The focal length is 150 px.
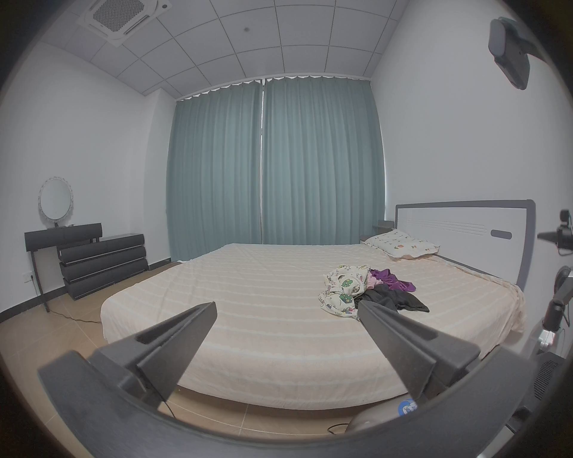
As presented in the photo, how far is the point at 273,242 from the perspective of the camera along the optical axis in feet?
6.795

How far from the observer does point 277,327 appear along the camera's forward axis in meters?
0.440

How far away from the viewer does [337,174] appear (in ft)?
6.259

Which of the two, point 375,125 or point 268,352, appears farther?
point 375,125

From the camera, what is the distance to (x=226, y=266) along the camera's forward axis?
0.994 m

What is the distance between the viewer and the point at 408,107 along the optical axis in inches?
42.48

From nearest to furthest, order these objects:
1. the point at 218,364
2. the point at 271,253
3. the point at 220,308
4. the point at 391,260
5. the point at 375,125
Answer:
1. the point at 218,364
2. the point at 220,308
3. the point at 391,260
4. the point at 271,253
5. the point at 375,125

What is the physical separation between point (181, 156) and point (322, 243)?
8.341 ft

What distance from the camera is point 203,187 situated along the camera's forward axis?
2081 mm

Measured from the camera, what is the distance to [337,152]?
187.3cm

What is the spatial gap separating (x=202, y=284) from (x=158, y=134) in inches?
103.03

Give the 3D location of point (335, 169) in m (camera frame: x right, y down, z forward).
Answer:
(0.657, -0.773, 1.902)

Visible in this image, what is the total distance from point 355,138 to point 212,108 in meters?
2.233

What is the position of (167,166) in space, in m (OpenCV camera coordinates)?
(-1.970, -1.045, 2.088)

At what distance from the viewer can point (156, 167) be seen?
1872mm

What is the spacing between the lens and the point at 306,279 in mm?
804

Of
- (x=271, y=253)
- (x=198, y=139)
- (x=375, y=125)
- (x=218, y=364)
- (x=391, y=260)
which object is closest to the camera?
(x=218, y=364)

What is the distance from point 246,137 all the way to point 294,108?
0.797 metres

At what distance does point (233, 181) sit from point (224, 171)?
0.212 meters

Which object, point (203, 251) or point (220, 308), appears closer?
point (220, 308)

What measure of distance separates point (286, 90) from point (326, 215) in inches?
76.63

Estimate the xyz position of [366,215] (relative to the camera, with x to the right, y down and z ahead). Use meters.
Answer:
(1.085, -0.181, 1.949)

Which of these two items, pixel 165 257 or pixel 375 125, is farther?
pixel 165 257
